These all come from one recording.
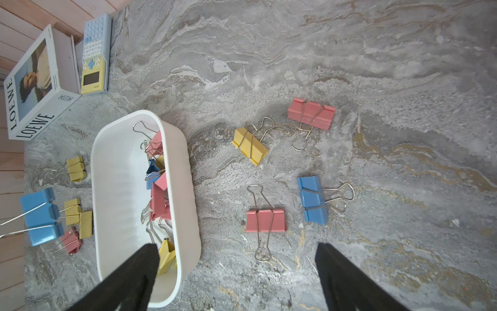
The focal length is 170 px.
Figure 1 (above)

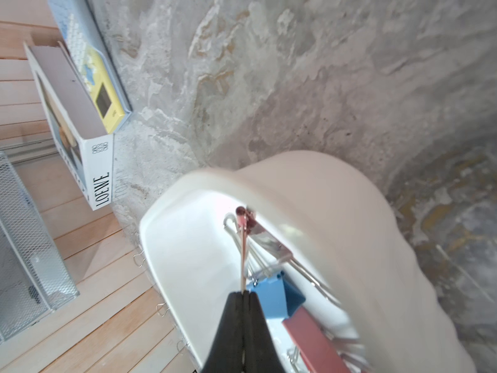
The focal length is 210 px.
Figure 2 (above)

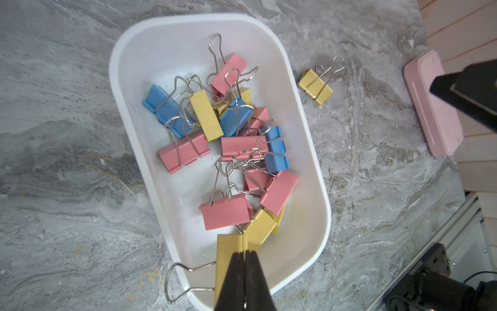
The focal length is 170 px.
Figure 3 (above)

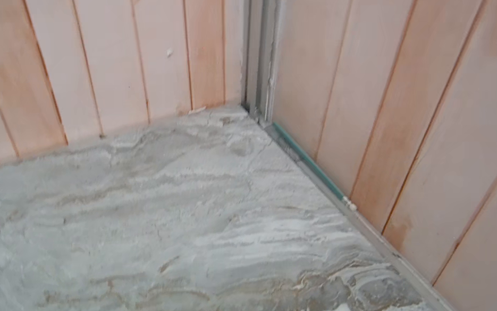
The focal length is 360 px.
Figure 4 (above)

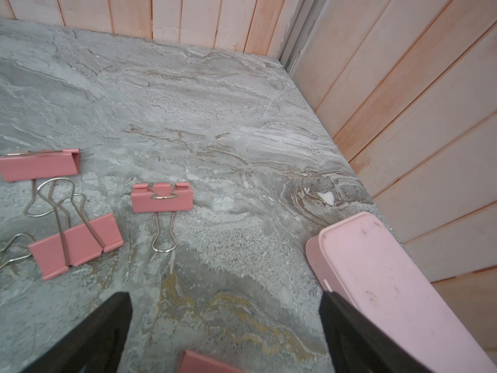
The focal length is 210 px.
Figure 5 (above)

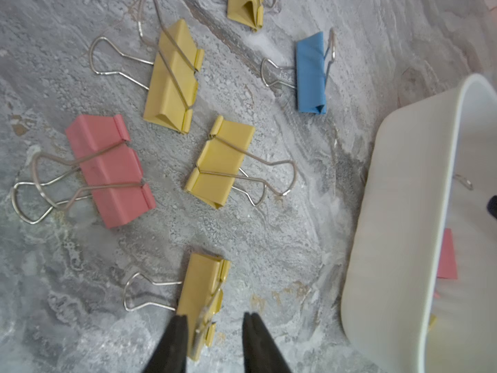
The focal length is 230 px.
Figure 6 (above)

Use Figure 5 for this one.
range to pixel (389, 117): 31.4 centimeters
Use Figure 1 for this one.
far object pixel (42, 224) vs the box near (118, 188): the box near (118, 188)
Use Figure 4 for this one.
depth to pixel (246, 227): 35.1 centimeters
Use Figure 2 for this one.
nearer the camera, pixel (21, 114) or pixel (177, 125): pixel (177, 125)
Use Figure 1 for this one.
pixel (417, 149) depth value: 18.4 centimeters
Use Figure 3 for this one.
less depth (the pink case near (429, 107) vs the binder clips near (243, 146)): the binder clips
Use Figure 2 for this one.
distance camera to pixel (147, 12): 14.9 centimeters
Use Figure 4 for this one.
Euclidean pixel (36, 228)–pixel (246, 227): 21.0 centimeters
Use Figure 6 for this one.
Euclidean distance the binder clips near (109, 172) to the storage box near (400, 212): 20.5 centimeters
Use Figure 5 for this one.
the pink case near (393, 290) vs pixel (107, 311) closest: pixel (107, 311)
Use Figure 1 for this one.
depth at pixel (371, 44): 20.5 centimeters
